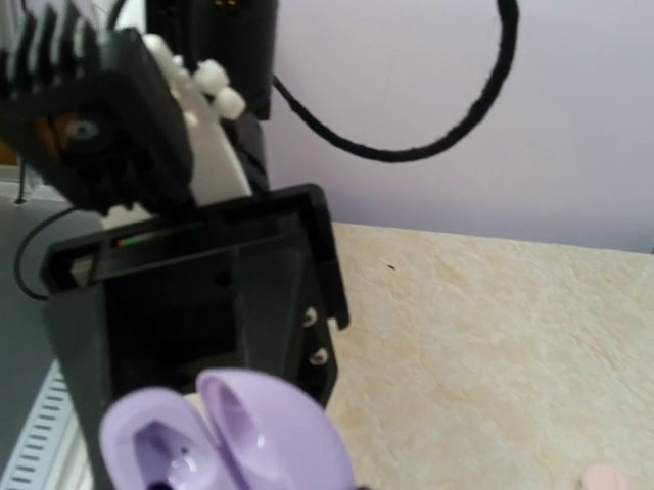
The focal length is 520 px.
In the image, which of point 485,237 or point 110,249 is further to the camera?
point 485,237

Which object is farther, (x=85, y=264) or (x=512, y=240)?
(x=512, y=240)

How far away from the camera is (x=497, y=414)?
0.50 metres

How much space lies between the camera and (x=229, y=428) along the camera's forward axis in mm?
88

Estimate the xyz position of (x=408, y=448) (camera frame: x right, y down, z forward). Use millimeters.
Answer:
(80, 188, 460)

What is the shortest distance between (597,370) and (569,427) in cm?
10.2

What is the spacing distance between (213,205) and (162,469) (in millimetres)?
104

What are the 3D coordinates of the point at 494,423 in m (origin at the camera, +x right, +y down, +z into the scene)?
(0.171, 0.177, 0.489)

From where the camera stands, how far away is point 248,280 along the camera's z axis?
0.482 feet

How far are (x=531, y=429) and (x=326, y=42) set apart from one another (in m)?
0.50

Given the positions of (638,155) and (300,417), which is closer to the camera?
(300,417)

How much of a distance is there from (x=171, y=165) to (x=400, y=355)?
18.11 inches

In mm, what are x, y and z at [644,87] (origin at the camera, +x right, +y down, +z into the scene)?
(453, -222, 645)

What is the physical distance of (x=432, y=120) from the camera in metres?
0.69

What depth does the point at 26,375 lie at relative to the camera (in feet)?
1.54

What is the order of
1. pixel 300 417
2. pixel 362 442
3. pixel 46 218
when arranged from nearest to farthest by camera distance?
pixel 300 417, pixel 362 442, pixel 46 218

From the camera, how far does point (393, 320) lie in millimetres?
591

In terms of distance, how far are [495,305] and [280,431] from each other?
23.12 inches

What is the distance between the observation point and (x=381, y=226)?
804 mm

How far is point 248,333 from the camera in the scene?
0.14 metres

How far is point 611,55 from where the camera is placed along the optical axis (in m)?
0.62

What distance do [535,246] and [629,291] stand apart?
15.2 centimetres

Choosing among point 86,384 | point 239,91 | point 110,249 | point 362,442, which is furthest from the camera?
point 362,442
